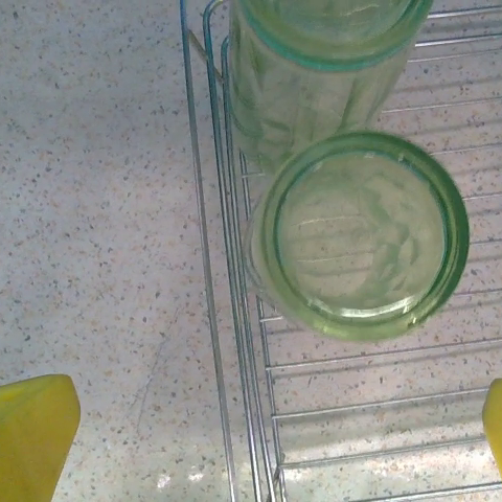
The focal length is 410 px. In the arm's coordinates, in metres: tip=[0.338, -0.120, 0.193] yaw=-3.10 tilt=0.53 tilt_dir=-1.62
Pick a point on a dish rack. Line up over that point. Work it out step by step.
Dish rack: pixel (501, 91)
Spot straight below the gripper: (266, 316)
Offset right in the picture ≈ 0.164 m
Offset up in the picture ≈ 0.156 m
Picture right, in the arm's axes = (cos(yaw), sin(yaw)) = (cos(-3.10), sin(-3.10)) = (-0.999, -0.042)
Picture up, in the arm's axes = (-sin(yaw), cos(yaw)) = (0.042, -0.999)
Move = offset right · picture right + offset up · picture up = 0.164 · (-0.999, -0.042) + 0.156 · (0.042, -0.999) = (-0.157, -0.163) m
New position = tip + move = (0.338, -0.120) + (-0.157, -0.163) = (0.181, -0.283) m
Length of the move = √((-0.157)² + (-0.163)²) = 0.226 m
Lined up before moving (within 0.02 m)? 0.226 ≥ 0.02, so no
